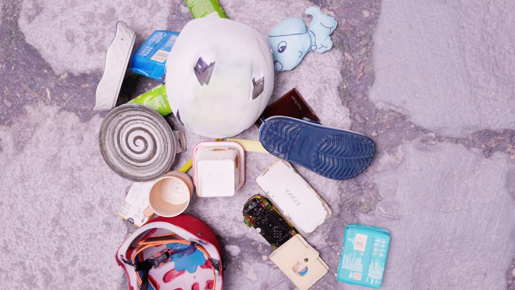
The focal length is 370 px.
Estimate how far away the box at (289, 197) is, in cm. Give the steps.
Opposite edges: (266, 167), (319, 226)
Real span: about 17.2 cm
Span in the image = sqrt((319 - 266)^2 + (226 - 167)^2) = 79 px
Depth = focal length * real span / span in the image = 370 * 17.2 / 79 = 80.6 cm
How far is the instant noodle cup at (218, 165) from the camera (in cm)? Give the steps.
Opposite edges: (218, 141), (218, 196)
Real span: about 11.7 cm
Span in the image = 196 - 141 = 55 px
Depth = focal length * real span / span in the image = 370 * 11.7 / 55 = 78.7 cm
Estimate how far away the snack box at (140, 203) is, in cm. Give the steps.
Opposite edges: (157, 179), (135, 226)
Real span: about 12.2 cm
Span in the image = sqrt((157 - 135)^2 + (226 - 179)^2) = 52 px
Depth = focal length * real span / span in the image = 370 * 12.2 / 52 = 86.8 cm
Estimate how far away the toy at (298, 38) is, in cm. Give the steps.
Opposite edges: (272, 54), (336, 21)
Real span: about 15.9 cm
Span in the image = sqrt((336 - 272)^2 + (54 - 21)^2) = 72 px
Depth = focal length * real span / span in the image = 370 * 15.9 / 72 = 81.7 cm
